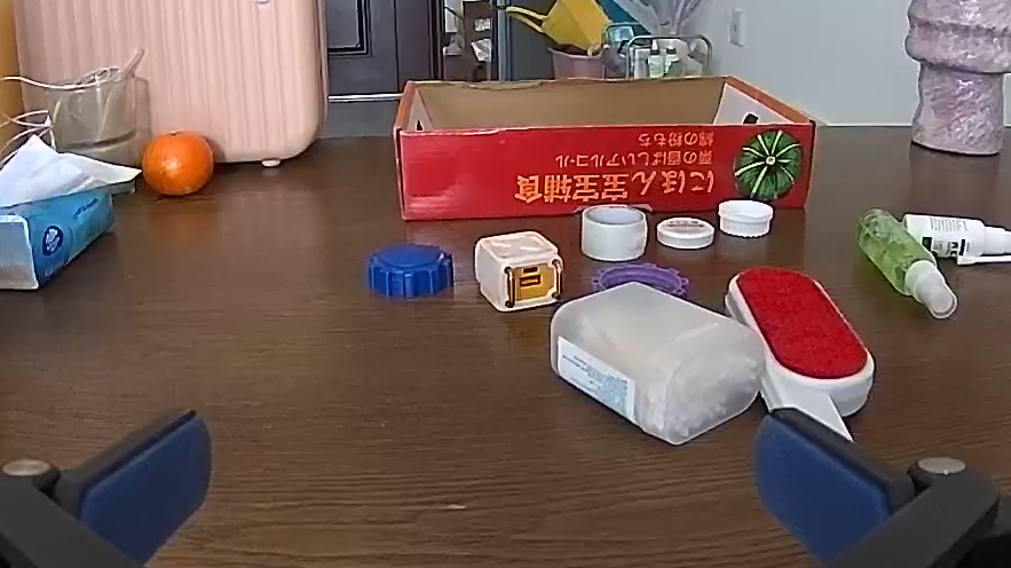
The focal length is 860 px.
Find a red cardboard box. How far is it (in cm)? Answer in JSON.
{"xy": [606, 171], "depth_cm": 64.4}
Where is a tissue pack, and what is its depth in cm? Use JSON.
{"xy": [16, 228], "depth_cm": 51.1}
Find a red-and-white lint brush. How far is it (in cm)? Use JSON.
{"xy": [803, 339], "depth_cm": 38.9}
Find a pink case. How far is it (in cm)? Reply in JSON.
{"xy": [171, 45], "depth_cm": 75.5}
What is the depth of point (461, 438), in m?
0.37
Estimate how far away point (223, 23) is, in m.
0.76
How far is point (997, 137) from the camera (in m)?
0.82
